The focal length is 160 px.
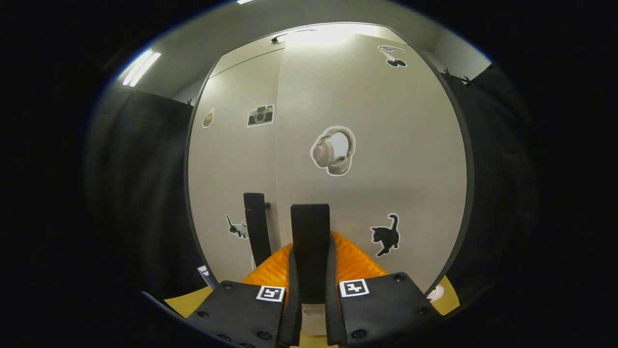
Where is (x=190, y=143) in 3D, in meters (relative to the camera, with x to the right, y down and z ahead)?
(-0.272, -0.089, 0.265)

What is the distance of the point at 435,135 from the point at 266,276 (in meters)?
0.24

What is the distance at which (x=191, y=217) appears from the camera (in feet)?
0.88

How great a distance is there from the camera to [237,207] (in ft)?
0.75

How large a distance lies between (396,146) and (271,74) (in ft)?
0.82

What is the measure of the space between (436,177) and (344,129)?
0.13 m

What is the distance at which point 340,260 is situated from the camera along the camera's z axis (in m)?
0.09

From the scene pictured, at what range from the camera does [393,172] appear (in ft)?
0.52

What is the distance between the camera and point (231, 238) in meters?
0.24

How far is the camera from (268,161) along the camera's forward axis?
0.696 feet

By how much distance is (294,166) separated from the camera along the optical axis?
0.19 metres

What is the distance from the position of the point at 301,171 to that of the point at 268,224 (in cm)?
10.3

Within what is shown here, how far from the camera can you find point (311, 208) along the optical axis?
0.13m

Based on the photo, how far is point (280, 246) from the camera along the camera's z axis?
210mm

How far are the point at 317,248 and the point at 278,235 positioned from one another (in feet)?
0.35

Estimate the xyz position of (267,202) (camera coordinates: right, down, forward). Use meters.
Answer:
(-0.062, 0.040, 0.213)

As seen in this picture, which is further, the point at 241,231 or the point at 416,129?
the point at 241,231

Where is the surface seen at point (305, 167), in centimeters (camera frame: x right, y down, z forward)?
(-0.6, -1.4, 18.8)

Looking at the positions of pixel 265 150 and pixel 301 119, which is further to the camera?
pixel 265 150

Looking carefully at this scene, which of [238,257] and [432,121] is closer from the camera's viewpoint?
[432,121]

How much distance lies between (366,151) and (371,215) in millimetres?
85
